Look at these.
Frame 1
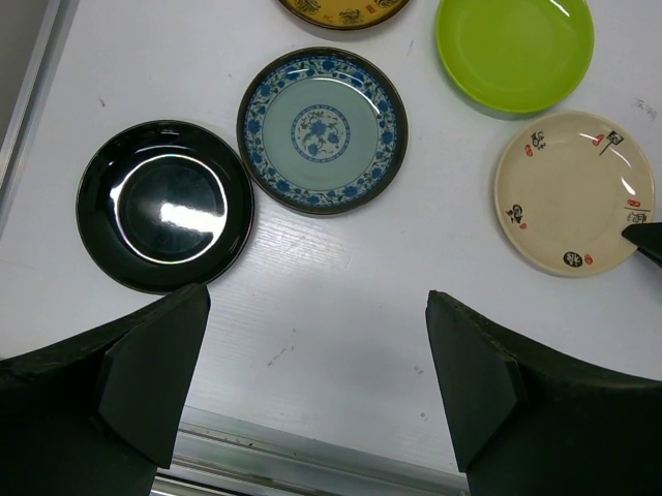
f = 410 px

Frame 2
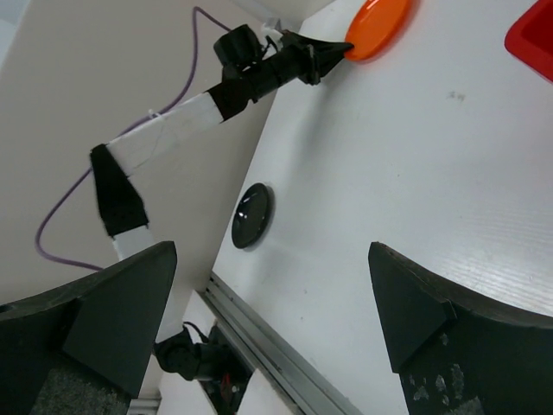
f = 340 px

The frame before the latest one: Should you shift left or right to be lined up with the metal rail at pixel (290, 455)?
left
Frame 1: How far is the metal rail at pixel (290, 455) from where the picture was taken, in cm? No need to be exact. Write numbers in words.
thirty-six centimetres
